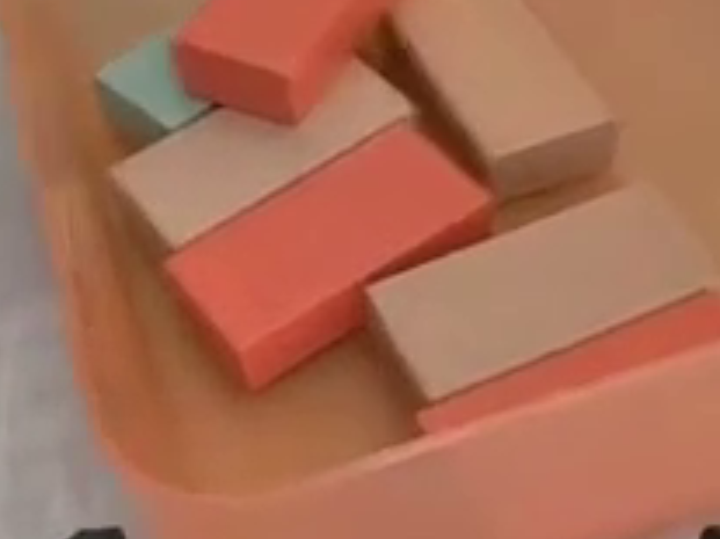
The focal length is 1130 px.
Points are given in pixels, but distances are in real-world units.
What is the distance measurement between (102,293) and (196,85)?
75mm

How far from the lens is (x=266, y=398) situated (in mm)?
215

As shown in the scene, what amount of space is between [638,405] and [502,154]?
0.10m

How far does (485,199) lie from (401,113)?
30 mm

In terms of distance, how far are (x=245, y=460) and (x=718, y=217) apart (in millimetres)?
99

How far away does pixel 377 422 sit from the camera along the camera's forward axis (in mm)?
210

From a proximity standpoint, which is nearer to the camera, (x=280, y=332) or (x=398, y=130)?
(x=280, y=332)

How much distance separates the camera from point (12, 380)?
0.23 metres

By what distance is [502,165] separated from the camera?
23.4 centimetres

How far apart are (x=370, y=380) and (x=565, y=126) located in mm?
66

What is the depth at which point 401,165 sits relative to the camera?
0.759 ft

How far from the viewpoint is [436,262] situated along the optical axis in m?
0.21

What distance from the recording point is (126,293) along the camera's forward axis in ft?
0.74

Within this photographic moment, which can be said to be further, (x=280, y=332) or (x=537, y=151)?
(x=537, y=151)

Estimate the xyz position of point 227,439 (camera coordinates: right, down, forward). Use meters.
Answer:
(-0.025, 0.032, 0.210)

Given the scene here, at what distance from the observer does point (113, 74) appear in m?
0.25

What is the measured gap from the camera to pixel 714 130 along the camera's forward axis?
0.701 feet

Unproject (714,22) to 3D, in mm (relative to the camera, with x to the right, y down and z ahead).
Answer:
(62, -43, 209)

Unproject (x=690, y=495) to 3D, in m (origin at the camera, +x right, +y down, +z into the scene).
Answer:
(0.053, 0.036, 0.182)

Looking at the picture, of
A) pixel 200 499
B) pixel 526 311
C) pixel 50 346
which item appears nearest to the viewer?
pixel 200 499

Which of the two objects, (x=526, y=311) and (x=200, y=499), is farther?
(x=526, y=311)

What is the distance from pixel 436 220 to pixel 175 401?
0.200 feet

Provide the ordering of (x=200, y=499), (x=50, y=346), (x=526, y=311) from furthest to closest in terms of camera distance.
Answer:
(x=50, y=346)
(x=526, y=311)
(x=200, y=499)
